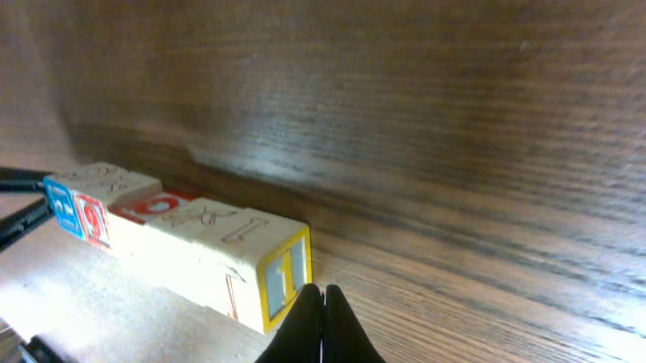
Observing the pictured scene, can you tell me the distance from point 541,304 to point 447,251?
0.027 m

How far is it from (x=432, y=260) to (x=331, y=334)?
0.049m

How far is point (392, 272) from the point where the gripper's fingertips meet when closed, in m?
0.030

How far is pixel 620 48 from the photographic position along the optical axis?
0.065 metres

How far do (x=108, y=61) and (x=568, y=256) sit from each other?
0.202 meters

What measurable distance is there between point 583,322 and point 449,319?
35 mm

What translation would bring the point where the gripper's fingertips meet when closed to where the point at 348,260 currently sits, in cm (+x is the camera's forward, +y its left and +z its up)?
(2.5, -1.1, 0.5)

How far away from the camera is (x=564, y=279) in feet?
0.274

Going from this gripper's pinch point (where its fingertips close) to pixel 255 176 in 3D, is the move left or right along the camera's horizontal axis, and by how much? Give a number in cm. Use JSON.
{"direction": "left", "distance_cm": 2.6}

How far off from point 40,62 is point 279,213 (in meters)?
0.192

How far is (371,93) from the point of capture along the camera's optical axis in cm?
9.5

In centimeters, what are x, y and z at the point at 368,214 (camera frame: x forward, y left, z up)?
(10.9, -1.6, -1.1)

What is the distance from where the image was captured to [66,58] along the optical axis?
0.604 feet

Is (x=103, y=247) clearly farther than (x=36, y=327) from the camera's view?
No

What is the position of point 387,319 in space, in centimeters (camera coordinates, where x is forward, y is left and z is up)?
(11.9, -2.4, -5.1)

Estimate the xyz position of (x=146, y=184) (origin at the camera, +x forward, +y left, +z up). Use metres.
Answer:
(0.161, 0.086, -0.002)

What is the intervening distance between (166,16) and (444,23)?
109 mm

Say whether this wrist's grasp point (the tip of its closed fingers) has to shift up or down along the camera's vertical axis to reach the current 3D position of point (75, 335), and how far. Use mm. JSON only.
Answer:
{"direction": "down", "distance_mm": 140}

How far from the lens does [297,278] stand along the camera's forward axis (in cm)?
12.2

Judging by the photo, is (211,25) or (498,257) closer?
(498,257)

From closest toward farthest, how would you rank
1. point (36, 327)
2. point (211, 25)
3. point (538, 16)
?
point (538, 16) → point (211, 25) → point (36, 327)

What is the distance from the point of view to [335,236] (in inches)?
4.70

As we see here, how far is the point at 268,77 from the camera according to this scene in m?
0.113

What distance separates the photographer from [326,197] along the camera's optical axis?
11.6cm

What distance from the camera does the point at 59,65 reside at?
0.190m

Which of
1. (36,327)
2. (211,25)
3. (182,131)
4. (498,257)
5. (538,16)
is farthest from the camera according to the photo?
(36,327)

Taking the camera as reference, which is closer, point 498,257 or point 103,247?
point 498,257
